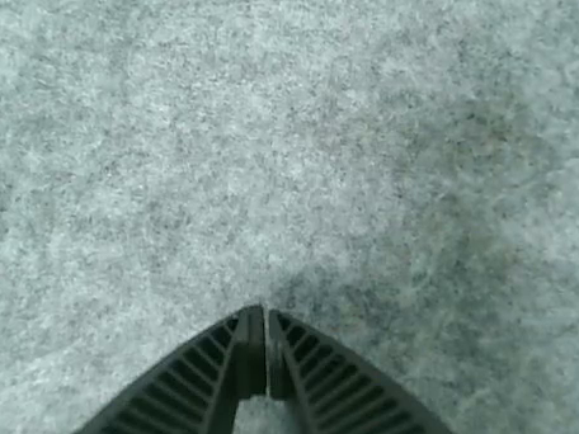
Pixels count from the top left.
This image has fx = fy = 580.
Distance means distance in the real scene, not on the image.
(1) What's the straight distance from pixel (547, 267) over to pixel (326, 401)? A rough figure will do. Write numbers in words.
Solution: Nine centimetres.
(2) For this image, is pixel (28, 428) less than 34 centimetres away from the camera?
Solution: Yes.
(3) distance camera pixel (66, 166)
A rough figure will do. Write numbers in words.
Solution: Fifteen centimetres.
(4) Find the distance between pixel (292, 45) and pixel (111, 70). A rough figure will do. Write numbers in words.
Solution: Five centimetres.
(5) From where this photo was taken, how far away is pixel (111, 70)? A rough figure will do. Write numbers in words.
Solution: Fifteen centimetres.
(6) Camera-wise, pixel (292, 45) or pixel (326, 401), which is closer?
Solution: Pixel (326, 401).
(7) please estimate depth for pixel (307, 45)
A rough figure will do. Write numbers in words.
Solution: Sixteen centimetres.
